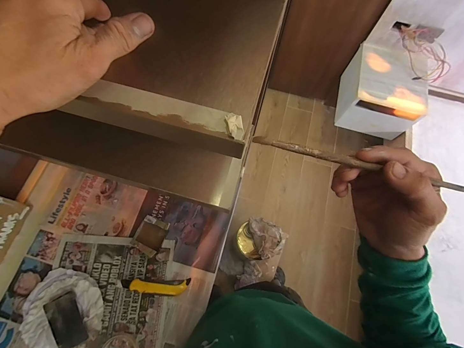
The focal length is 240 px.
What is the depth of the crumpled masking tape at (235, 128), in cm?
21.0
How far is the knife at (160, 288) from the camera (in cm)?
62.3
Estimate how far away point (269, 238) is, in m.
0.941
